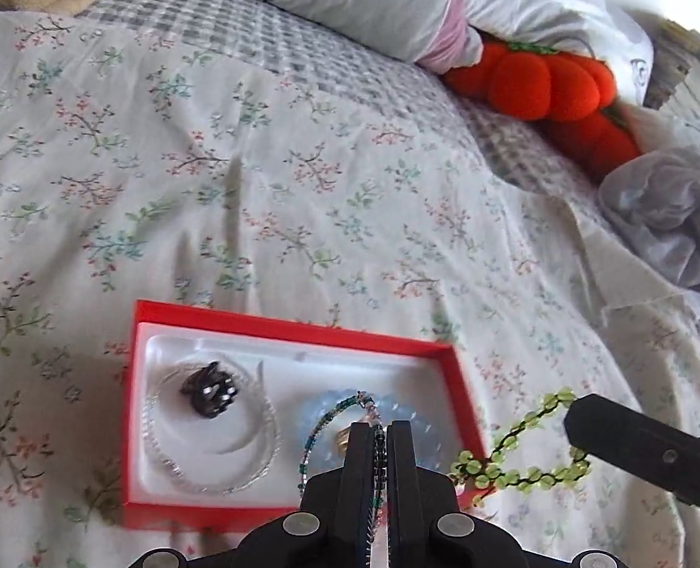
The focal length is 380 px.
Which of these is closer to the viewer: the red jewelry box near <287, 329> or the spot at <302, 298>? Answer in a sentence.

Between the red jewelry box near <287, 329> and the spot at <302, 298>, the one closer to the camera is the red jewelry box near <287, 329>.

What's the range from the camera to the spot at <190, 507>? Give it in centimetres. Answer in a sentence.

Along the camera's viewing axis, the spot at <190, 507> is 14.3 centimetres out.

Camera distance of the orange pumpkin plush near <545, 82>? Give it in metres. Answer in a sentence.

The distance from the camera to the orange pumpkin plush near <545, 82> is 0.696 metres.

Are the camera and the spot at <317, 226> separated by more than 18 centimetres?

yep

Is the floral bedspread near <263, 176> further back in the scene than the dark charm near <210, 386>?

yep

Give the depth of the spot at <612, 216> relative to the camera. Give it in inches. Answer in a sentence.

The range from the camera to the spot at <612, 216> is 25.3 inches.

